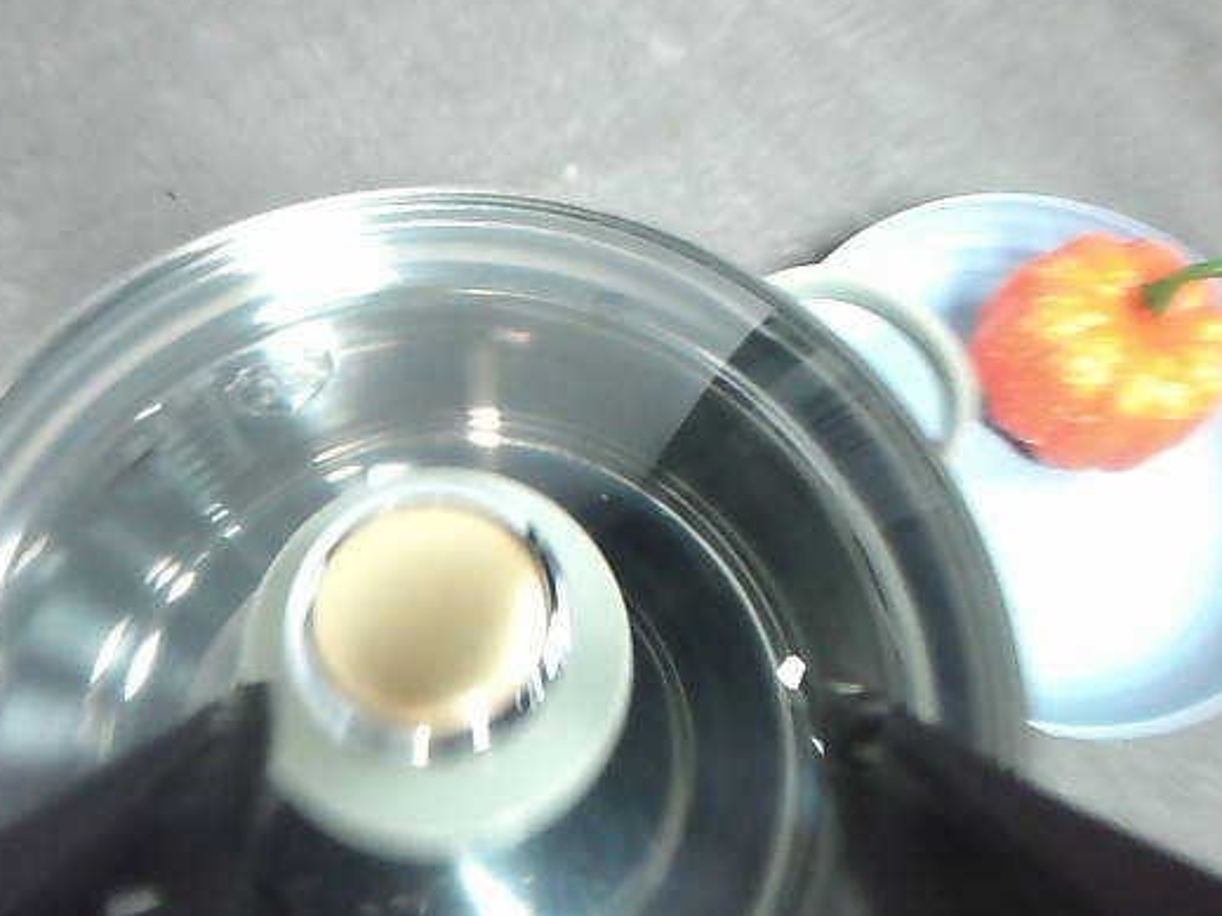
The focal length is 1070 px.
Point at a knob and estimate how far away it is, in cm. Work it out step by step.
Position in the image: (432, 618)
Edge pixels: (333, 556), (537, 679)
Apparent size = √((537 - 333)² + (679 - 556)²) = 238 px
Physical size ≈ 4.0 cm
Depth = focal length · physical size / apparent size = 1070 · 4.0 / 238 = 18.0 cm
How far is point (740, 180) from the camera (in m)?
0.45
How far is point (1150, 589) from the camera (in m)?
0.39
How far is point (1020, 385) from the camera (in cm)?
36.7
